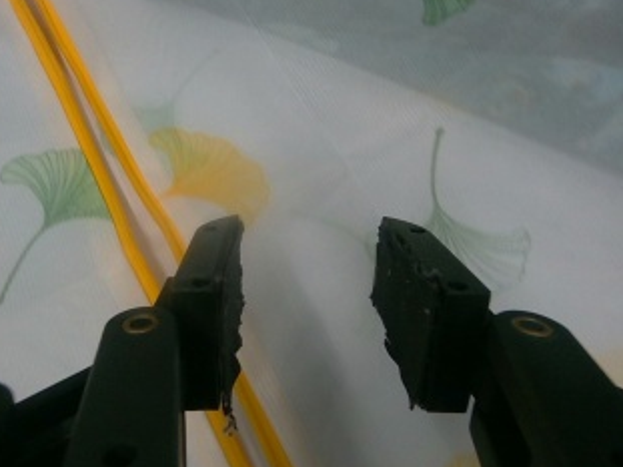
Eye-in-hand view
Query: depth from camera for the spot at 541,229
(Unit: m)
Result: About 0.168 m.
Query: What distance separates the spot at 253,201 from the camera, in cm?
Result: 16.0 cm.
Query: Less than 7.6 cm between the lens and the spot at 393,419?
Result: No
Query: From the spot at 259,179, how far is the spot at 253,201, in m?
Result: Roughly 0.010 m.
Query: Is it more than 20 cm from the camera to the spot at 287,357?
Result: No
